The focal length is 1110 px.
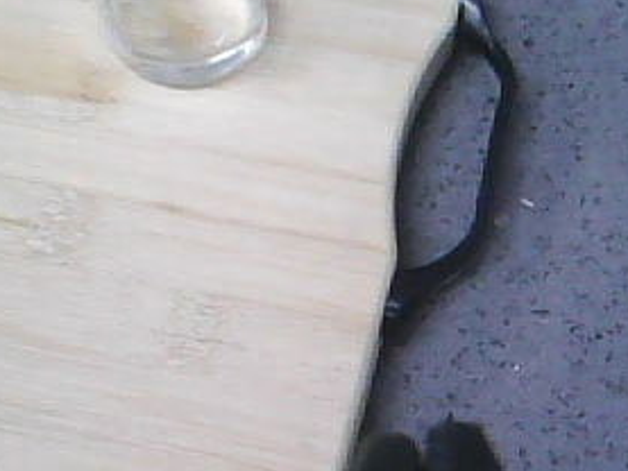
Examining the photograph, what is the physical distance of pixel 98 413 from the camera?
0.863 ft

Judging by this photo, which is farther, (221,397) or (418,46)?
(418,46)

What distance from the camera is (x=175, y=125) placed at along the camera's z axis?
0.989ft

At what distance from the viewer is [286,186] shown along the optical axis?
0.951 feet

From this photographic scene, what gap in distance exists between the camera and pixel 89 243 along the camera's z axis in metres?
0.285

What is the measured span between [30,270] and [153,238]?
3.0 centimetres

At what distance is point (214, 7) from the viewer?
0.309 meters

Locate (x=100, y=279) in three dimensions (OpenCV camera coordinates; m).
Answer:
(-0.052, 0.011, 0.280)

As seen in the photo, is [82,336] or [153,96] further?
[153,96]

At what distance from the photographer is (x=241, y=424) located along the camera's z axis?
0.851 ft

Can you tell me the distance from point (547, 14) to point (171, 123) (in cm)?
12.0

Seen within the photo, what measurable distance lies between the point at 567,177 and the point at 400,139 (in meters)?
0.050

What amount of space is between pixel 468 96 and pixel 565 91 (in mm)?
29

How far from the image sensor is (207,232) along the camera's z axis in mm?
285

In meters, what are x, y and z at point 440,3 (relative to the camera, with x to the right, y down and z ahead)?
(0.036, -0.067, 0.316)

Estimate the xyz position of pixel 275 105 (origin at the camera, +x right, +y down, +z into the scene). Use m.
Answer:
(-0.010, -0.035, 0.303)

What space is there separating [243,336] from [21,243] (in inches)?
2.44

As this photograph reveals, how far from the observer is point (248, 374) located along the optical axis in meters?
0.265

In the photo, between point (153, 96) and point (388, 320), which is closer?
point (388, 320)

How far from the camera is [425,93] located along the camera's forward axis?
1.039ft

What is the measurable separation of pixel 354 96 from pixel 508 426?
0.098 meters
